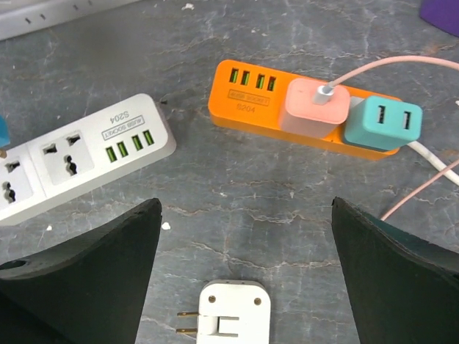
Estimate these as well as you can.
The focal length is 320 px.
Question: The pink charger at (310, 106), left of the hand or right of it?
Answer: Right

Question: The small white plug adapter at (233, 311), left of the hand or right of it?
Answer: Left

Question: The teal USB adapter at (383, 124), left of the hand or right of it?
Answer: Right

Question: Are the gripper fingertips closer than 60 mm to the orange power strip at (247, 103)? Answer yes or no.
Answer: No

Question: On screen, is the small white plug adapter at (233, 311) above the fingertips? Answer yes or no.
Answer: No

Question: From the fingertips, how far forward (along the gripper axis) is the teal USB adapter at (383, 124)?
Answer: Roughly 7.4 cm

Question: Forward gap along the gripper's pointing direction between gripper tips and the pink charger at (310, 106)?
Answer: Roughly 8.4 cm

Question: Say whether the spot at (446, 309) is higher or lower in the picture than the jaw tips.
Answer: Lower

